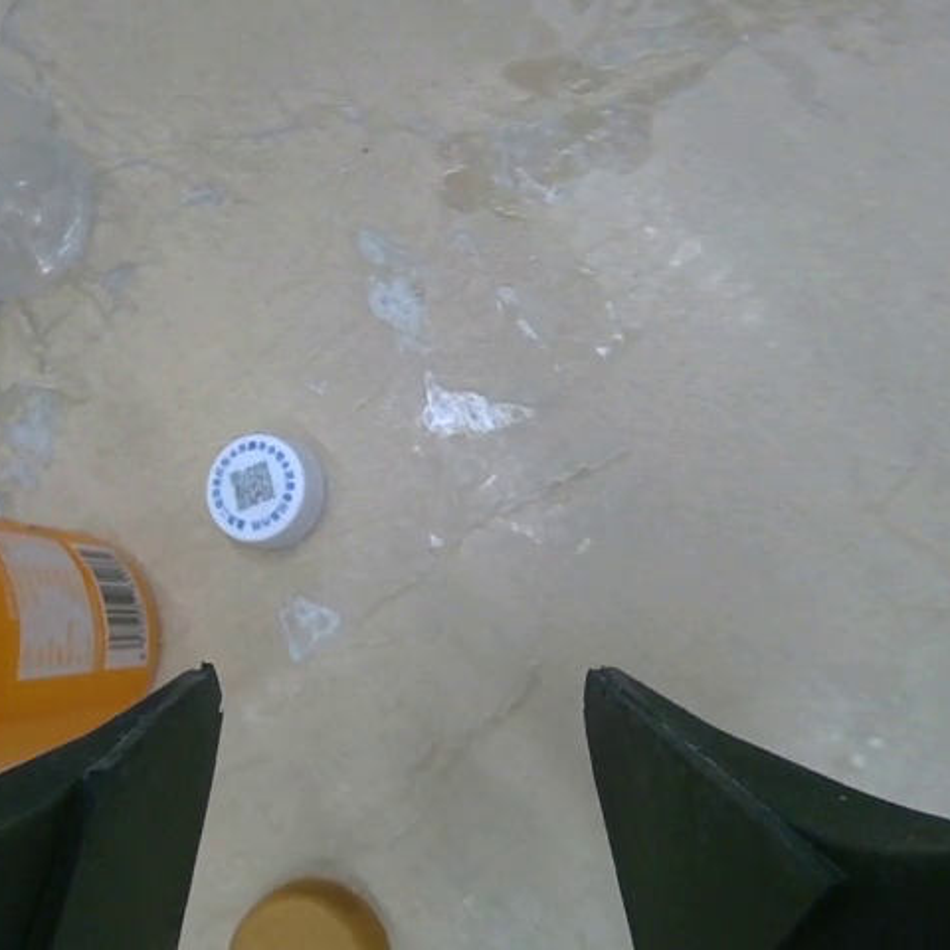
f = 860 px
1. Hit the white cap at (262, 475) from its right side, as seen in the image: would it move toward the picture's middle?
no
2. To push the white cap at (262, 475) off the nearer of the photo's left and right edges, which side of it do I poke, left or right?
right
